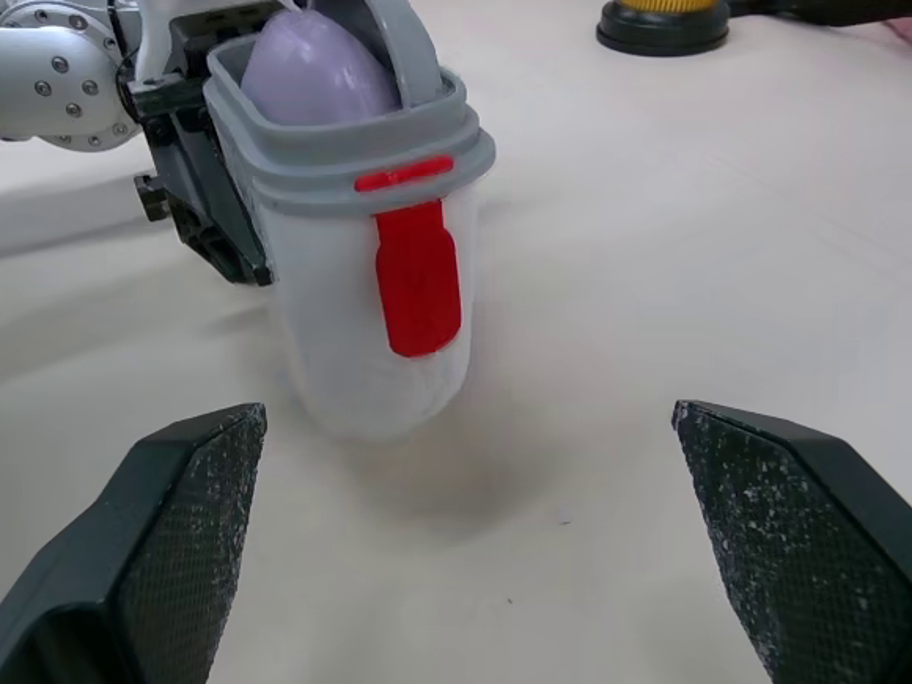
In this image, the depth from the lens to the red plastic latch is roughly 105 millimeters.
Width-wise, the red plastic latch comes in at 14 millimeters.
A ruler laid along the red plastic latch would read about 26 millimeters.
